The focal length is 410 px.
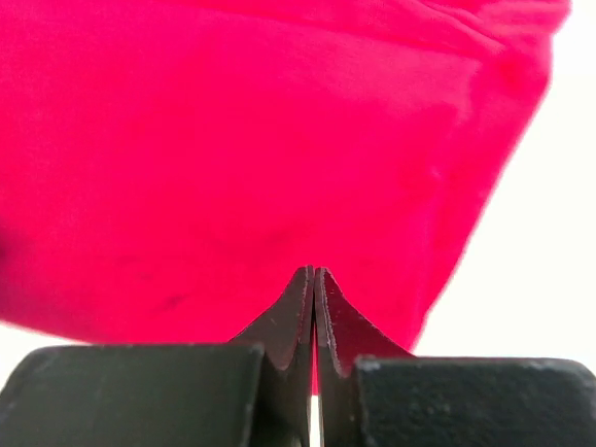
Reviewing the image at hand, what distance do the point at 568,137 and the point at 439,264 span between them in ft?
0.283

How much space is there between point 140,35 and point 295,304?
0.499 ft

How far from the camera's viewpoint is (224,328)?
0.218m

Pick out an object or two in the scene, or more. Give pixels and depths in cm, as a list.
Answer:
- red cloth [228,162]: 19.8 cm

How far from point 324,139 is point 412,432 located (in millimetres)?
171

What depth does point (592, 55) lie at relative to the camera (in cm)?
17.5

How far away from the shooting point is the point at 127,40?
0.619 ft

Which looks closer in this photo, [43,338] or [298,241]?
[298,241]

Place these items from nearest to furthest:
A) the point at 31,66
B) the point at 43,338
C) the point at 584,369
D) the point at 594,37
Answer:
the point at 584,369 → the point at 594,37 → the point at 31,66 → the point at 43,338

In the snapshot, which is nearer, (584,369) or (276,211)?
(584,369)

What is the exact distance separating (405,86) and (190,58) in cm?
9.9

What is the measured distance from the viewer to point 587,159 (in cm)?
18.8

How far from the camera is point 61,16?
18.8 cm

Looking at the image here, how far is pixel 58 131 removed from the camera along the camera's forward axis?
202 millimetres

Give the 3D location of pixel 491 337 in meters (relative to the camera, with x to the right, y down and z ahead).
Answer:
(0.109, 0.064, 0.220)

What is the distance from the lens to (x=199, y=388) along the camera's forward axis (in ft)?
0.105

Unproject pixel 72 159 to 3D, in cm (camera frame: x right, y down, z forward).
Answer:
(-11.2, -3.2, 20.5)

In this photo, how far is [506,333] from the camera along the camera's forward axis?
0.219 m
